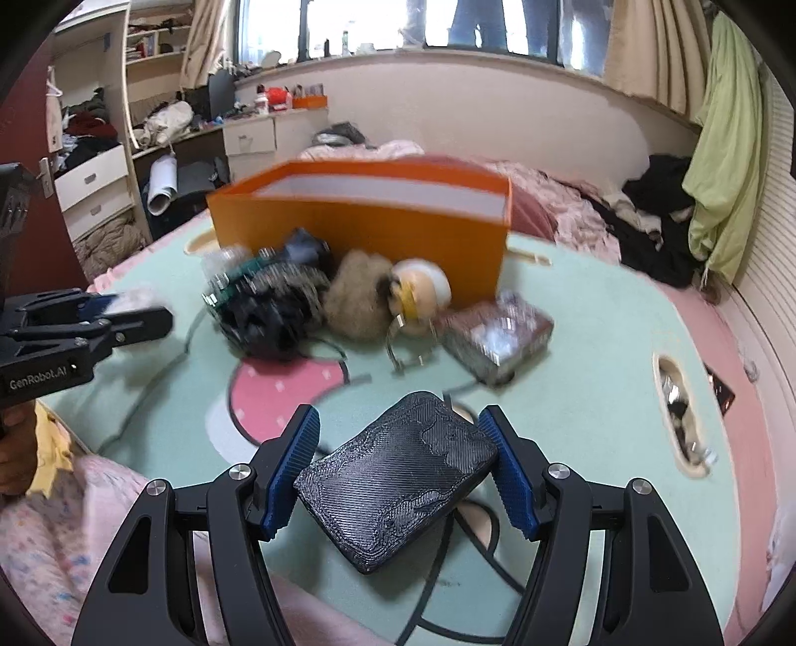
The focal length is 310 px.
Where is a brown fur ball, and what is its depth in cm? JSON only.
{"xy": [354, 310], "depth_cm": 17.3}
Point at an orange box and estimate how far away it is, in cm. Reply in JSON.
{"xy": [399, 209], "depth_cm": 17.7}
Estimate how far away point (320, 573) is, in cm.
8.9
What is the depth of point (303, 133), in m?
1.29
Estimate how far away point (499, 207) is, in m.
0.26
